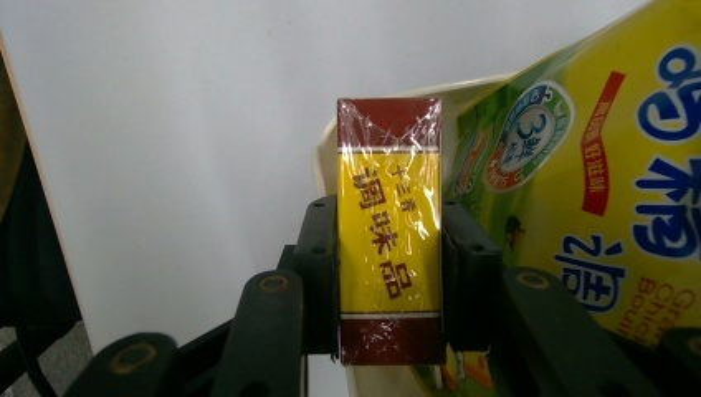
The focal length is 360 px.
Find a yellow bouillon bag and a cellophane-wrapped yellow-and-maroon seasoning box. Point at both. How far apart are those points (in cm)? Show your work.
Yellow bouillon bag: pixel (596, 191), depth ≈ 9.2 cm
Cellophane-wrapped yellow-and-maroon seasoning box: pixel (391, 230), depth ≈ 8.4 cm
Difference in the image plane ≈ 5.5 cm
Depth difference = 9.2 - 8.4 = 0.8 cm
Total distance = √(difference in the image plane² + depth difference²) = √(5.5² + 0.8²) = 5.6 cm
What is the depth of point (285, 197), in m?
0.21
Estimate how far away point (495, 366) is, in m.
0.07
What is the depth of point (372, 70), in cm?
20.8
